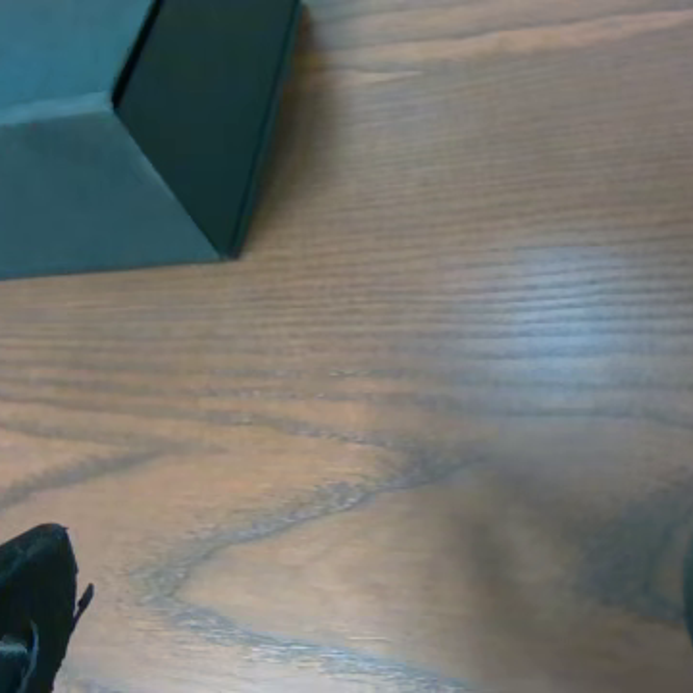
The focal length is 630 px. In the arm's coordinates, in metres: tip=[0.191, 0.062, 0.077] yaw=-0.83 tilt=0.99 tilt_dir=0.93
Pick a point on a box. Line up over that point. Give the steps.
Box: at (10, 137)
Where the gripper would land: (464, 635)
Offset right in the picture ≈ -0.127 m
Offset up in the picture ≈ 0.144 m
Picture right, in the arm's axes = (cos(yaw), sin(yaw)) = (cos(-0.83), sin(-0.83)) = (0.675, -0.738)
Picture up, in the arm's axes = (-sin(yaw), cos(yaw)) = (0.738, 0.675)
Move = offset right × picture right + offset up × picture up = -0.127 × (0.675, -0.738) + 0.144 × (0.738, 0.675) = (0.021, 0.191) m
New position = tip + move = (0.191, 0.062) + (0.021, 0.191) = (0.212, 0.253) m
Length of the move = √(0.021² + 0.191²) = 0.192 m
Lined up already (within 0.02 m)? 0.192 ≥ 0.02, so no
